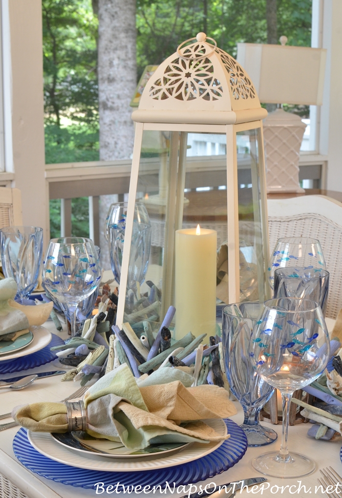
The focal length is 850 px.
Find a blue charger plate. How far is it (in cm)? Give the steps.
Position in the image: (140, 477)
Edges: (27, 467), (242, 457)
Span in pixels = √((242 - 27)² + (467 - 457)²) = 215 px
Physical span ≈ 28.2 cm
Distance = focal length × physical span / span in pixels = 850 × 28.2 / 215 = 111.5 cm
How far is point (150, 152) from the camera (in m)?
1.554
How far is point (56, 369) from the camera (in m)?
1.503
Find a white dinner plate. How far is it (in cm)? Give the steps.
Position in the image: (127, 465)
Edges: (39, 451), (220, 445)
Span in pixels = √((220 - 39)² + (451 - 445)²) = 181 px
Physical span ≈ 23.8 cm
Distance = focal length × physical span / span in pixels = 850 × 23.8 / 181 = 111.8 cm
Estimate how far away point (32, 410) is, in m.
1.154
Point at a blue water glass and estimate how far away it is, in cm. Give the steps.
Position in the image: (245, 369)
Edges: (235, 304), (259, 445)
Span in pixels = √((259 - 235)² + (445 - 304)²) = 143 px
Physical span ≈ 20.6 cm
Distance = focal length × physical span / span in pixels = 850 × 20.6 / 143 = 122.4 cm
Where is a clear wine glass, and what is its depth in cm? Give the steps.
Position in the image: (288, 367)
Edges: (283, 476), (293, 298)
Span in pixels = √((293 - 283)² + (476 - 298)²) = 178 px
Physical span ≈ 23.9 cm
Distance = focal length × physical span / span in pixels = 850 × 23.9 / 178 = 114.1 cm
